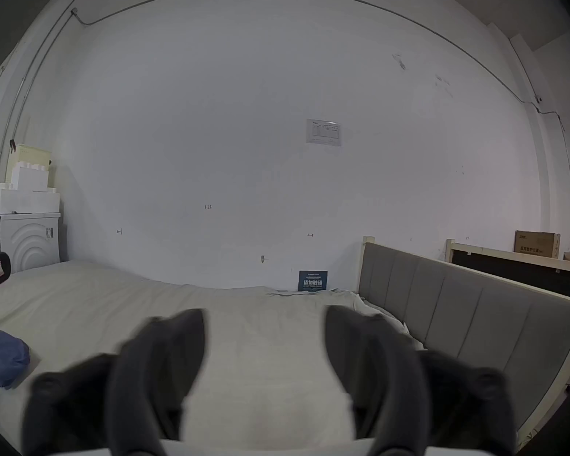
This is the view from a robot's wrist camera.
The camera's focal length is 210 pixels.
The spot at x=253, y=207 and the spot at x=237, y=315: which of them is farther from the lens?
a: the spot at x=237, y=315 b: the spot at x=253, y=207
b

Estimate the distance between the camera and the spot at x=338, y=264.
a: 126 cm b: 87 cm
a

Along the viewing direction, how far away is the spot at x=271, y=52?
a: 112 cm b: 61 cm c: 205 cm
a

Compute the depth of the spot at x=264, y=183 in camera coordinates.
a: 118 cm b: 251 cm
a

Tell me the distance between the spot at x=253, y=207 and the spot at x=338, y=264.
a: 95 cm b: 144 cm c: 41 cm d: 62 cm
d

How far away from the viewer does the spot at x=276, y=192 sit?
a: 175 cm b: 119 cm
b

